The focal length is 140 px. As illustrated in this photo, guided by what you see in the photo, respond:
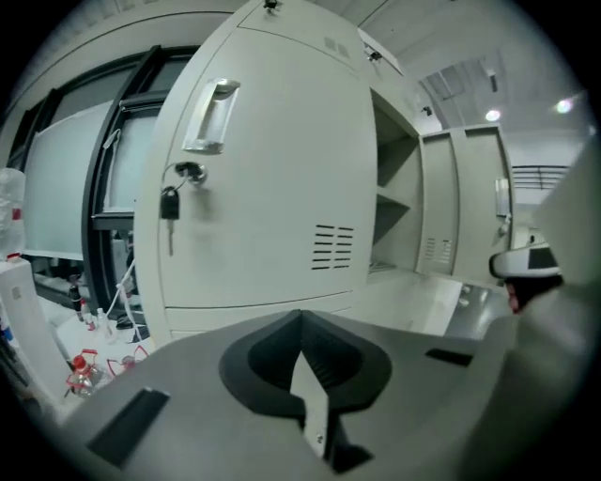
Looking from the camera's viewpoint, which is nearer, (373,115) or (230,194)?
(230,194)

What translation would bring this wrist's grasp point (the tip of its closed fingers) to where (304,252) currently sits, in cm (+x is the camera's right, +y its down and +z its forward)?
(-0.2, -3.8, 6.4)

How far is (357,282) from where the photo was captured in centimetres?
22.1

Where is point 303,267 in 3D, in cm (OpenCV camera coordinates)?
(0.5, 3.5, 17.6)

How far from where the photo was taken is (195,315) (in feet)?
0.41

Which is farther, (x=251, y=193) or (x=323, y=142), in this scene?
(x=323, y=142)

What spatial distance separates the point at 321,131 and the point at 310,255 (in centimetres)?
16.9

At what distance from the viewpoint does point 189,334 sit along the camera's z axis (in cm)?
12.3

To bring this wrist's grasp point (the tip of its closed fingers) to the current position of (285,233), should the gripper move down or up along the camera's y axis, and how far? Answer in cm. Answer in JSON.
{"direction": "up", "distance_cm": 6.0}

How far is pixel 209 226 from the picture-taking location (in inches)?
5.01

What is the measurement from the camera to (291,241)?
165 millimetres

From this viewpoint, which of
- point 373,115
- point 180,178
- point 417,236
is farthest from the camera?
point 417,236

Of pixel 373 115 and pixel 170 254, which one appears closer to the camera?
pixel 170 254

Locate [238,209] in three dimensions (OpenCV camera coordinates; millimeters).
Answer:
(-63, -31, 137)

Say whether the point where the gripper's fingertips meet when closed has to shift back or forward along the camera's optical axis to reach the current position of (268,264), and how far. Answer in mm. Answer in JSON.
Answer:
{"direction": "forward", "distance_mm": 47}

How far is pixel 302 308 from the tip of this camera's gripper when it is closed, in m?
0.08

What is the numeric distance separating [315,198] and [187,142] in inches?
6.22

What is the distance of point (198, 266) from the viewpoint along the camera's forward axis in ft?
0.41

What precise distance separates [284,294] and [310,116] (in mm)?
237

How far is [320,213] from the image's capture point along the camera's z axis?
17.8 cm

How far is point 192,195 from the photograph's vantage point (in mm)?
117

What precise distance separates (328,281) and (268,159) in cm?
17.4

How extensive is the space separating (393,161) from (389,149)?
5.3cm

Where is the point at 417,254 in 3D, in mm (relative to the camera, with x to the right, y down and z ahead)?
(353, 44, 353)

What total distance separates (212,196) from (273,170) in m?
0.07

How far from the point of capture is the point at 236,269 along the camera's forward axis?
142 millimetres

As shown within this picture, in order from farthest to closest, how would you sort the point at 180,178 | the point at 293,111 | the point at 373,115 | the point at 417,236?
the point at 417,236 > the point at 373,115 > the point at 293,111 > the point at 180,178
